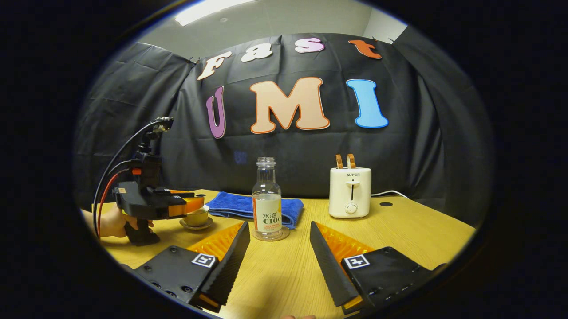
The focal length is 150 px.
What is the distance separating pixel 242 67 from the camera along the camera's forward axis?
27.30 inches

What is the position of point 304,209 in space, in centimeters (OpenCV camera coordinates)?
(7.1, 19.8, 49.7)

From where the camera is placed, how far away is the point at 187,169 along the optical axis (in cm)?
79.5

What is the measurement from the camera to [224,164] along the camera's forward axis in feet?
2.386

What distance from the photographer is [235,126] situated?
0.685 m

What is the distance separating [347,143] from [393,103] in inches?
14.02

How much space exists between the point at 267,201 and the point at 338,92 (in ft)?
2.004

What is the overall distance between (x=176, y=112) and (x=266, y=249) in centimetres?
116.5

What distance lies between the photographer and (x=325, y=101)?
56.8 centimetres

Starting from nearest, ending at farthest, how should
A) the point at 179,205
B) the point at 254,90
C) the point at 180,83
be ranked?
the point at 179,205
the point at 254,90
the point at 180,83

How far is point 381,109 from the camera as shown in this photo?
494mm

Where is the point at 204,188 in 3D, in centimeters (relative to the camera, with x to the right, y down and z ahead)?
(-52.4, 18.7, 79.3)

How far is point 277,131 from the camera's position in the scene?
0.626 meters

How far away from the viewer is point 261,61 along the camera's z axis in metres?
0.662

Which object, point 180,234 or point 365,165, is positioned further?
point 365,165

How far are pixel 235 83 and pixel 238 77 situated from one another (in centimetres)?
5.9

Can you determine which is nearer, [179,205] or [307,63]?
[179,205]

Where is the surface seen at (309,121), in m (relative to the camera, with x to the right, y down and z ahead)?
(0.109, -0.207, 0.586)

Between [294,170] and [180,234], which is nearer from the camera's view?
[180,234]

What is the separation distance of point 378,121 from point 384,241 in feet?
1.782

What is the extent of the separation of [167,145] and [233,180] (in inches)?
26.52

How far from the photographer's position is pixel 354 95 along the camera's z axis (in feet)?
1.747

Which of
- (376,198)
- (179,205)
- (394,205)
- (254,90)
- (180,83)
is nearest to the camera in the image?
(179,205)
